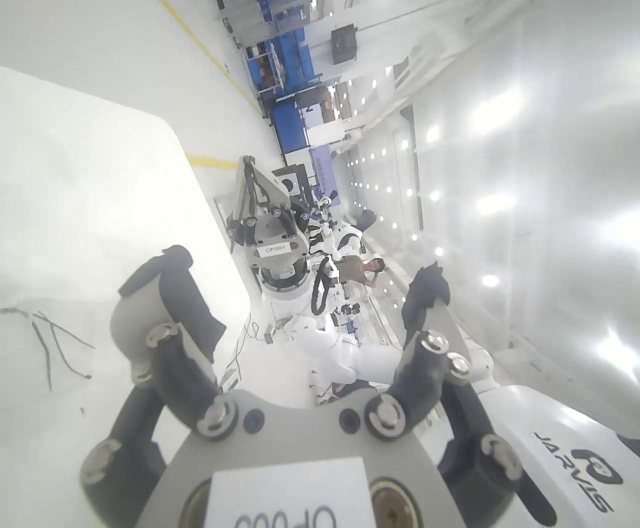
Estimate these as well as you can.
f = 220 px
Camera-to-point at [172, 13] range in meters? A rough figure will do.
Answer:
2.2 metres
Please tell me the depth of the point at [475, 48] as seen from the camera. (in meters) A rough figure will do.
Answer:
4.0 metres
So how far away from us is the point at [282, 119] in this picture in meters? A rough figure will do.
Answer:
5.6 metres
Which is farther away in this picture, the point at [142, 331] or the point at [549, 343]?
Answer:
the point at [549, 343]
